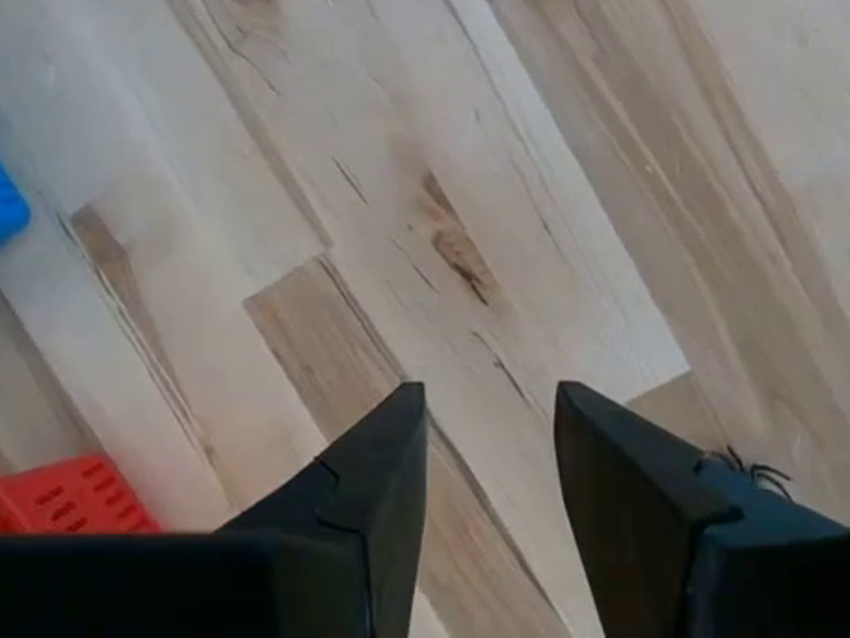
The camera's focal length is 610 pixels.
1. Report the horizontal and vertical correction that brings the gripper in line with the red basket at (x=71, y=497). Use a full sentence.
Pointing the fingers straight at the red basket calls for a shift of 146 millimetres left and 88 millimetres down.
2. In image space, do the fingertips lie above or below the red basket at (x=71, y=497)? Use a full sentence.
In the picture, the fingertips are above the red basket at (x=71, y=497).
